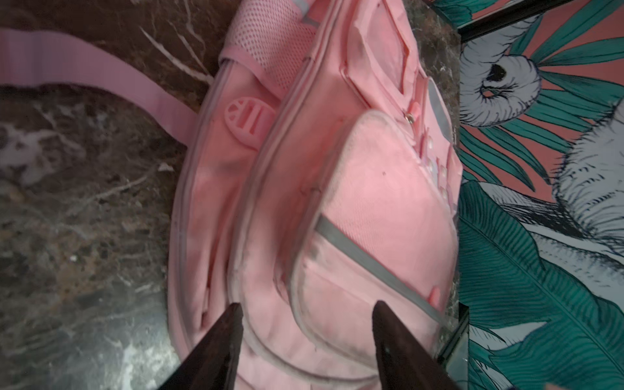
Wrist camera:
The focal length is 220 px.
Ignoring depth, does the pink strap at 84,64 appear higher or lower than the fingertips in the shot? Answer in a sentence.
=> In the shot, the pink strap at 84,64 appears higher than the fingertips.
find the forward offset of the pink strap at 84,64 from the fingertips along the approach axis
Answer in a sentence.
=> Looking down the gripper's axis, the fingertips are behind the pink strap at 84,64 by 8.6 cm.
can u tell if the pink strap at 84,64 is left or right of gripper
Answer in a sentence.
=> The pink strap at 84,64 is positioned to the gripper's left.
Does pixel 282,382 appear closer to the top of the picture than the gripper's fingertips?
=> No.
